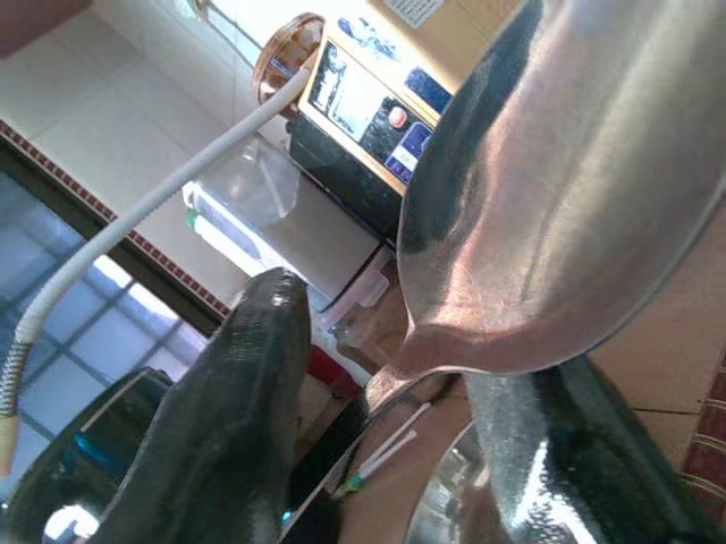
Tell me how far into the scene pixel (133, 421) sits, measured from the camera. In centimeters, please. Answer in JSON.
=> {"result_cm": 42.4}
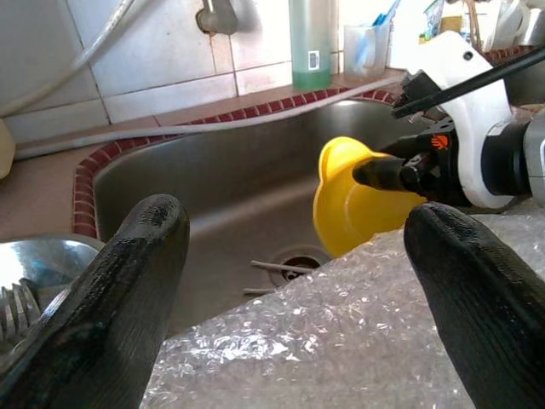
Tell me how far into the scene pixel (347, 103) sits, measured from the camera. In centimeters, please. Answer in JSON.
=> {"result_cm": 51.5}
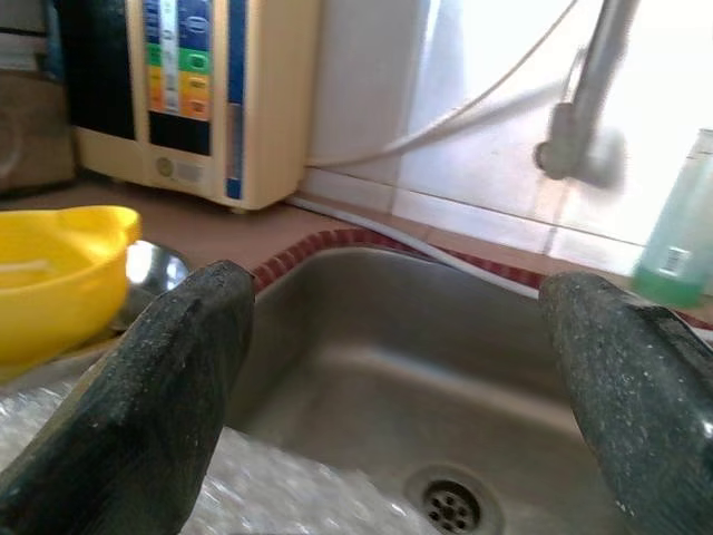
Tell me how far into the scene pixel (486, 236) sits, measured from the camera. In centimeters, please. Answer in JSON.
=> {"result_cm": 53.3}
